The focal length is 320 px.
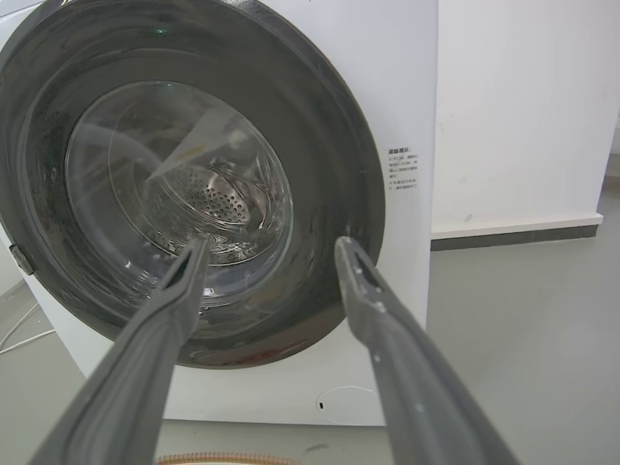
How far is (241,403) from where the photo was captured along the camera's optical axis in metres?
0.579

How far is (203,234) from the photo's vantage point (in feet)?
1.538

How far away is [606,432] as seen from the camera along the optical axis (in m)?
0.566

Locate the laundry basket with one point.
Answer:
(225, 460)

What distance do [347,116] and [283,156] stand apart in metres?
0.082

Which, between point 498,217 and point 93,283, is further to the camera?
point 498,217

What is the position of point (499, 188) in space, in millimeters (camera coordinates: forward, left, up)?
(1005, -551, 128)

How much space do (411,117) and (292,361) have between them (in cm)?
39.2

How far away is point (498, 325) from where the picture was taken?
0.805 m

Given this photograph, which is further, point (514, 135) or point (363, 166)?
point (514, 135)

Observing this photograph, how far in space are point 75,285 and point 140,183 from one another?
182 millimetres

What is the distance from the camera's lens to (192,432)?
2.051 feet

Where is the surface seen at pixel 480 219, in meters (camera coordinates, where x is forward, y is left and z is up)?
(1.059, -0.524, 0.040)

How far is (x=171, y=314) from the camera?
0.083m

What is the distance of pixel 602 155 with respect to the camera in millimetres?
945

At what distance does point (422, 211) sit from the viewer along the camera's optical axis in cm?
38.7

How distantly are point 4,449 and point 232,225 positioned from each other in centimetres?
78.1
